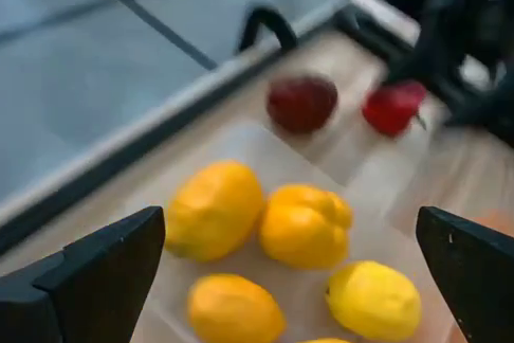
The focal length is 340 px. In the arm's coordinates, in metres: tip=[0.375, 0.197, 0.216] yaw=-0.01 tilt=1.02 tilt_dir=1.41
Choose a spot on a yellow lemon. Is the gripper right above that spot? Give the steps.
Yellow lemon: pixel (236, 319)
Spot straight below the gripper: (224, 335)
Offset right in the picture ≈ 0.007 m
Offset up in the picture ≈ 0.010 m
Picture right, in the arm's axes = (cos(yaw), sin(yaw)) = (cos(-0.01), sin(-0.01)) = (1.000, -0.010)
Picture up, in the arm's axes = (-sin(yaw), cos(yaw)) = (0.010, 1.000)
Move = offset right · picture right + offset up · picture up = 0.007 · (1.000, -0.010) + 0.010 · (0.010, 1.000) = (0.007, 0.010) m
Target = tip + move = (0.375, 0.197) + (0.007, 0.010) = (0.382, 0.207) m
Length of the move = √(0.007² + 0.010²) = 0.012 m
Lined up (within 0.02 m)? 0.012 < 0.02, so yes
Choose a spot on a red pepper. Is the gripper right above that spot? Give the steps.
Red pepper: pixel (391, 105)
Spot straight below the gripper: (224, 335)
Offset right in the picture ≈ 0.200 m
Offset up in the picture ≈ 0.282 m
Picture right, in the arm's axes = (cos(yaw), sin(yaw)) = (cos(-0.01), sin(-0.01)) = (1.000, -0.010)
Picture up, in the arm's axes = (-sin(yaw), cos(yaw)) = (0.010, 1.000)
Move = offset right · picture right + offset up · picture up = 0.200 · (1.000, -0.010) + 0.282 · (0.010, 1.000) = (0.203, 0.280) m
Target = tip + move = (0.375, 0.197) + (0.203, 0.280) = (0.578, 0.477) m
Length of the move = √(0.203² + 0.280²) = 0.346 m
Lined up (within 0.02 m)? 0.346 ≥ 0.02, so no
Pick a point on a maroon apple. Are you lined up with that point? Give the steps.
Maroon apple: pixel (301, 94)
Spot straight below the gripper: (224, 335)
Offset right in the picture ≈ 0.071 m
Offset up in the picture ≈ 0.255 m
Picture right, in the arm's axes = (cos(yaw), sin(yaw)) = (cos(-0.01), sin(-0.01)) = (1.000, -0.010)
Picture up, in the arm's axes = (-sin(yaw), cos(yaw)) = (0.010, 1.000)
Move = offset right · picture right + offset up · picture up = 0.071 · (1.000, -0.010) + 0.255 · (0.010, 1.000) = (0.074, 0.254) m
Target = tip + move = (0.375, 0.197) + (0.074, 0.254) = (0.449, 0.451) m
Length of the move = √(0.074² + 0.254²) = 0.265 m
Lined up (within 0.02 m)? 0.265 ≥ 0.02, so no
